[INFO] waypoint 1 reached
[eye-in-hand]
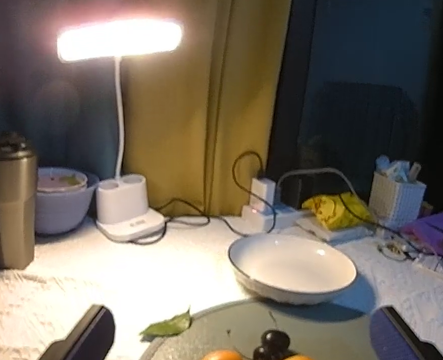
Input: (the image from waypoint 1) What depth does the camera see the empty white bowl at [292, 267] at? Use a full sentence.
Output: The empty white bowl at [292, 267] is at a depth of 42.4 cm.
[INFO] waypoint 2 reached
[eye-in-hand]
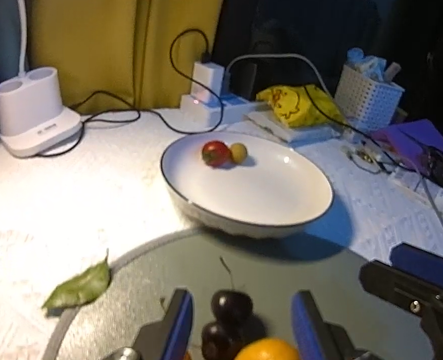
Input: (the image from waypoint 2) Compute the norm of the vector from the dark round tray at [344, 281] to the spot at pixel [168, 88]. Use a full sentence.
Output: The distance from the dark round tray at [344, 281] to the spot at pixel [168, 88] is 37.5 cm.
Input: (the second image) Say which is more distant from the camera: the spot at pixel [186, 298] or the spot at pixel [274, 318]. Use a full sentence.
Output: From the camera's viewpoint, the farther of the spot at pixel [186, 298] and the spot at pixel [274, 318] is the spot at pixel [274, 318].
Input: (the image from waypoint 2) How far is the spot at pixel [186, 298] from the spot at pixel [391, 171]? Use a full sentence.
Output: A straight line from the spot at pixel [186, 298] to the spot at pixel [391, 171] would be 44.2 cm long.
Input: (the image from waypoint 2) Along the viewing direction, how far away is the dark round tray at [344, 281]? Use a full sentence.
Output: From where the picture was taken, the dark round tray at [344, 281] is about 24.5 cm away.
